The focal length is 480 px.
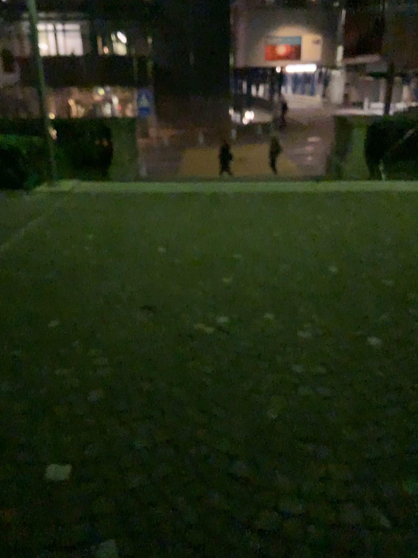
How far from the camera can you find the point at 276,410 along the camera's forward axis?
238 centimetres

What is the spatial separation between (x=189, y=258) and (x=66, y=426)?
8.00 feet

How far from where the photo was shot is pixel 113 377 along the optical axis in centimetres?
267

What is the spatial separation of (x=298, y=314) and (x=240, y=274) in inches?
33.9

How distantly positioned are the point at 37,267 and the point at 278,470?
3.05 metres

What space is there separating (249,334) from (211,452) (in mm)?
1108

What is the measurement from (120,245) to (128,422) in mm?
2825

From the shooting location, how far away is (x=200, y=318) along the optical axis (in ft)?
10.9

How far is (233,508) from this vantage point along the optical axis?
5.98ft

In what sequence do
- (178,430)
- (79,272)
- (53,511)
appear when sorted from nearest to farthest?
(53,511) → (178,430) → (79,272)

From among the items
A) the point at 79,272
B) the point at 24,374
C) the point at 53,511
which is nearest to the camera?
the point at 53,511

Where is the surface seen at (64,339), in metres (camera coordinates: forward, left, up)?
(3.06, 0.91, -0.38)

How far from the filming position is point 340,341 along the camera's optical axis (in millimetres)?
3014

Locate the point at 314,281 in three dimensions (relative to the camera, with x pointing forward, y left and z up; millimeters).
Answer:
(3938, -855, -17)

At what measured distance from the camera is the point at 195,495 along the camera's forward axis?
1890 mm

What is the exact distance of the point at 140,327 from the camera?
3211 millimetres

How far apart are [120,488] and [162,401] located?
58 centimetres

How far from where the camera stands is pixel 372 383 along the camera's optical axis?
2579 mm

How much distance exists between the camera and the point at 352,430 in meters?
2.24

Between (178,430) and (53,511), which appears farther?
(178,430)

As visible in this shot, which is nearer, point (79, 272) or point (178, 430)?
point (178, 430)

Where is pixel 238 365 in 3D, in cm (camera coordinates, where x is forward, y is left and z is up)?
(277, -17, -50)
